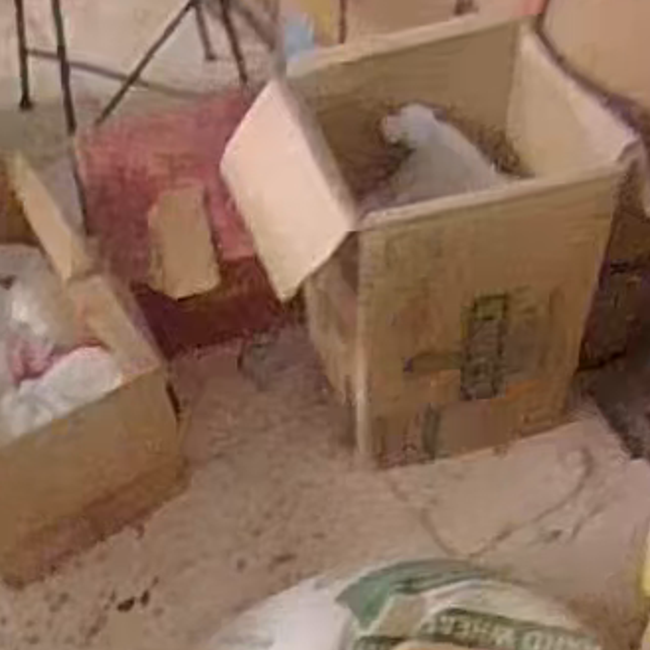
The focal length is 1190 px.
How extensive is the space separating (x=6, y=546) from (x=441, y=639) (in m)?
0.59

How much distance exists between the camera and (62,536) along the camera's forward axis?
146.3 cm

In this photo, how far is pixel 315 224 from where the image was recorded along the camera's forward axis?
1.20m

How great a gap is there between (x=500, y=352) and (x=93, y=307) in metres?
0.49

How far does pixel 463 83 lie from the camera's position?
1.43 metres

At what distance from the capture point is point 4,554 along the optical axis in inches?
57.26

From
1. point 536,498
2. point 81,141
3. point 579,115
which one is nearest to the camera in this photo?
point 579,115

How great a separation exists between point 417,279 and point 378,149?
0.700ft

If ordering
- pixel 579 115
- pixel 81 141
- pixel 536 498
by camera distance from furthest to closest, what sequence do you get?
1. pixel 81 141
2. pixel 536 498
3. pixel 579 115

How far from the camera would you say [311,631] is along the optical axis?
120.6 centimetres

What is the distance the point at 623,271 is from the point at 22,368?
2.427 ft

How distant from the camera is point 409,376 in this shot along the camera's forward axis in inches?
56.64

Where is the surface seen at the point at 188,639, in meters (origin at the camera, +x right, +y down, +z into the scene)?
(-0.166, 0.380, 1.418)

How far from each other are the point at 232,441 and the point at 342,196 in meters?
0.47

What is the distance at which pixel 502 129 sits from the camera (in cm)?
143.5

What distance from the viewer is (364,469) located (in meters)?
1.54

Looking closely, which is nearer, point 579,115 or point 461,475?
point 579,115

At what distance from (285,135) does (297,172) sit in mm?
45

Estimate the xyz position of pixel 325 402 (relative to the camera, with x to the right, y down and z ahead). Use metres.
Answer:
(0.000, 0.102, 1.559)

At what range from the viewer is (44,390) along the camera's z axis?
1.41m

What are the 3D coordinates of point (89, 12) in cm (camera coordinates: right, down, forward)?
(-40.6, -53.6, 216.3)
